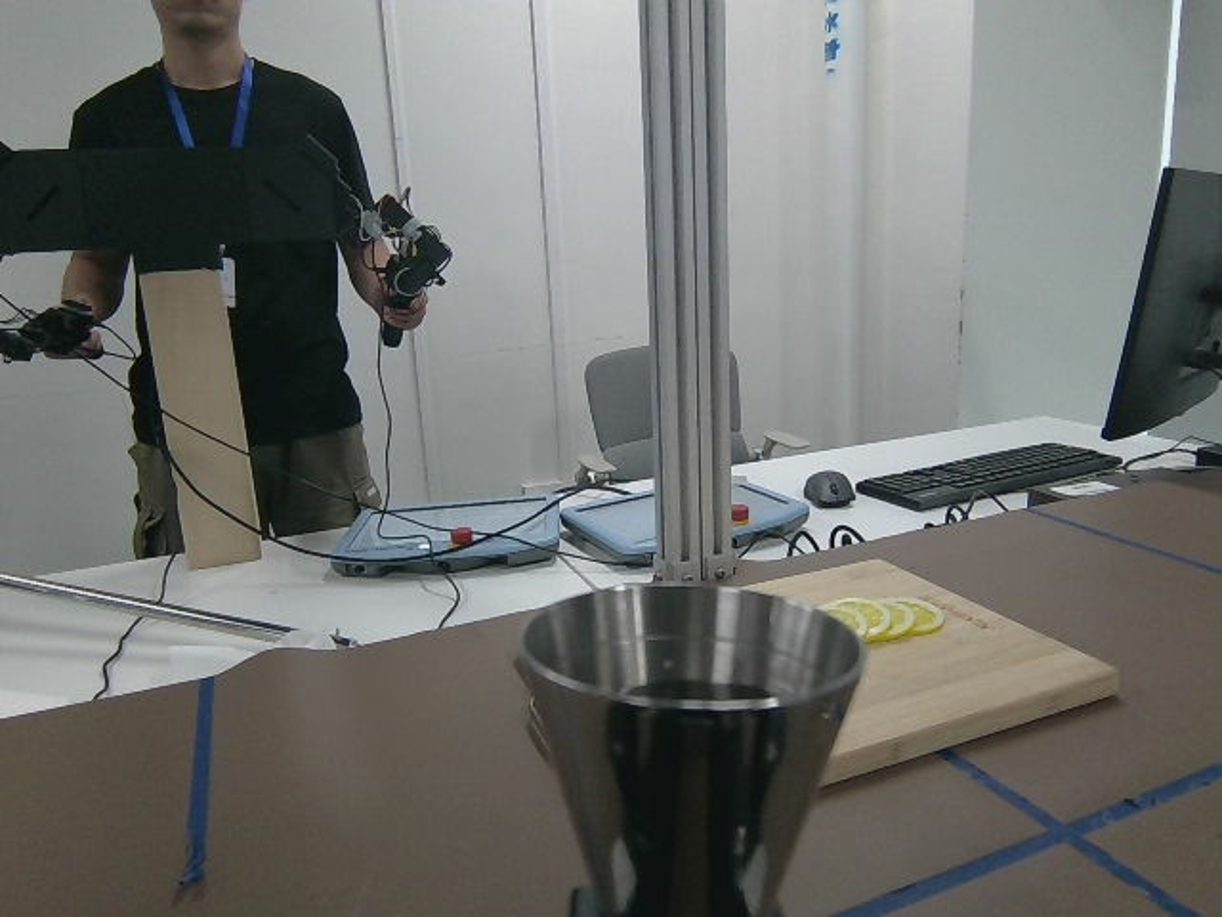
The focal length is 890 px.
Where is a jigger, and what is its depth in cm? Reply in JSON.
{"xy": [684, 793], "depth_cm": 22.9}
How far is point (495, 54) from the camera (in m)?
2.48
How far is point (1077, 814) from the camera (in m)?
0.45
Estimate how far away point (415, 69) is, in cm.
241.1
